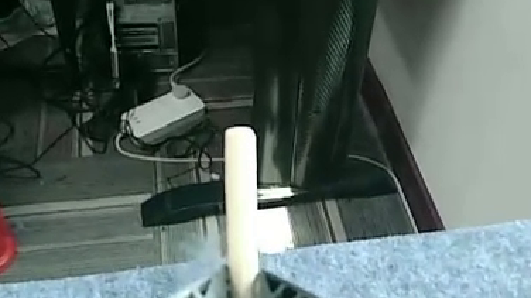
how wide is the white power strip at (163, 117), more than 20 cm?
no

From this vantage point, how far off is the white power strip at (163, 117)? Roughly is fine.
Close to 128 cm.

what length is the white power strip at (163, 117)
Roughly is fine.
Around 16 cm, longest side.

